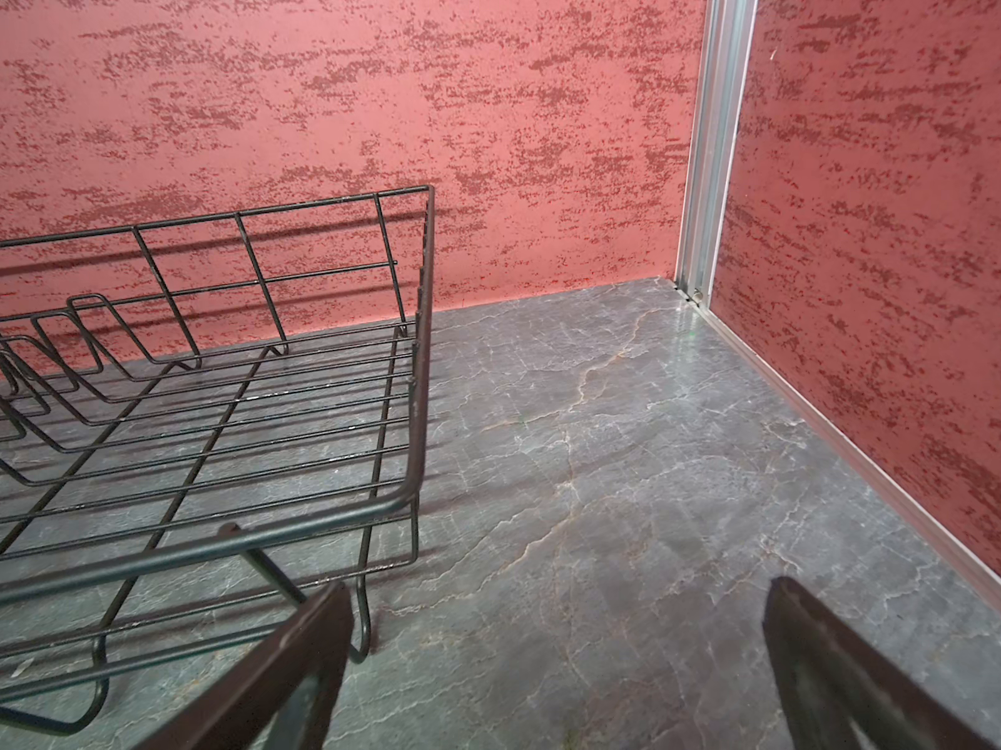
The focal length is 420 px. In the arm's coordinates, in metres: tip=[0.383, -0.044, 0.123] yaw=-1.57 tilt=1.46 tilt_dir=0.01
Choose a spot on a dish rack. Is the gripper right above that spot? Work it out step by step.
Dish rack: at (181, 451)
Where the gripper would land: below the picture
Offset right in the picture ≈ -0.268 m
Offset up in the picture ≈ 0.171 m
Picture right, in the arm's axes = (cos(yaw), sin(yaw)) = (cos(-1.57), sin(-1.57)) = (0.001, -1.000)
Picture up, in the arm's axes = (-sin(yaw), cos(yaw)) = (1.000, 0.001)
Move = offset right × picture right + offset up × picture up = -0.268 × (0.001, -1.000) + 0.171 × (1.000, 0.001) = (0.171, 0.268) m
Goal = tip + move = (0.383, -0.044) + (0.171, 0.268) = (0.554, 0.224) m
Distance to move = √(0.171² + 0.268²) = 0.318 m
Lined up (within 0.02 m)? 0.318 ≥ 0.02, so no
